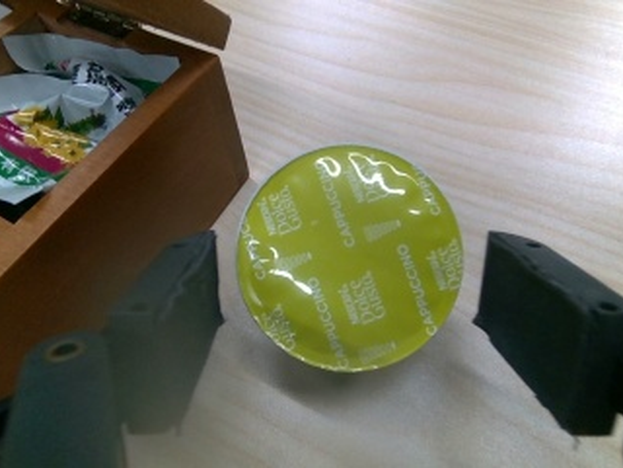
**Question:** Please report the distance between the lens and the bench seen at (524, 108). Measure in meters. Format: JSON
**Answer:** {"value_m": 0.165}

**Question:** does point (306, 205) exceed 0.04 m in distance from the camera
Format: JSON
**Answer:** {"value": true}

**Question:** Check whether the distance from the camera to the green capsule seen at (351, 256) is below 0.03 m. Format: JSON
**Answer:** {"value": false}

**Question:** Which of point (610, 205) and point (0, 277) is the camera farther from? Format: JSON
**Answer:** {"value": "point (610, 205)"}

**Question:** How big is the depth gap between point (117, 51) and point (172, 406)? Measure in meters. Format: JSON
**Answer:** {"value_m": 0.051}

